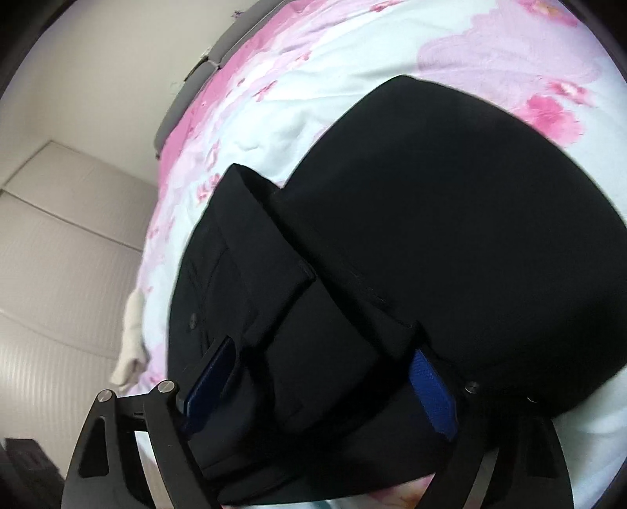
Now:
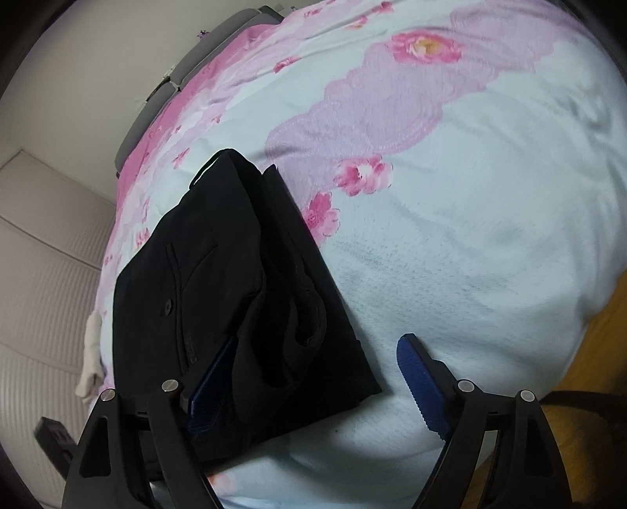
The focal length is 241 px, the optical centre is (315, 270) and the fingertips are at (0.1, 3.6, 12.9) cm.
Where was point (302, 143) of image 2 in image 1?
[469, 61]
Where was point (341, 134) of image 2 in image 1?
[516, 57]
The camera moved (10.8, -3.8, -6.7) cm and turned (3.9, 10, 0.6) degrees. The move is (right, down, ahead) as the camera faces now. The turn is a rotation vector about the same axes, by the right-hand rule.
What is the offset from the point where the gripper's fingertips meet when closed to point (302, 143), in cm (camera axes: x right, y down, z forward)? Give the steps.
Match in image 1: (469, 61)
Lens distortion: too large to triangulate
Estimated depth: about 17.9 cm
Right of the camera: about -1.1 cm
Down from the camera: about -10.4 cm
Offset = (right, down, depth) - fingertips = (-1.1, -10.4, 17.9) - (0.1, 3.6, 12.9) = (-1.2, -14.0, 5.0) cm
If I closed now, would that point be between the fingertips? no
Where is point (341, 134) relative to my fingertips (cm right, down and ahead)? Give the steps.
Match in image 1: (516, 57)
Lens distortion: too large to triangulate
Estimated depth: about 15.7 cm
Right of the camera: about 1.9 cm
Down from the camera: about -10.0 cm
Offset = (right, down, depth) - fingertips = (1.9, -10.0, 15.7) - (0.1, 3.6, 12.9) = (1.8, -13.6, 2.8) cm
If I closed now, would that point be between the fingertips? no
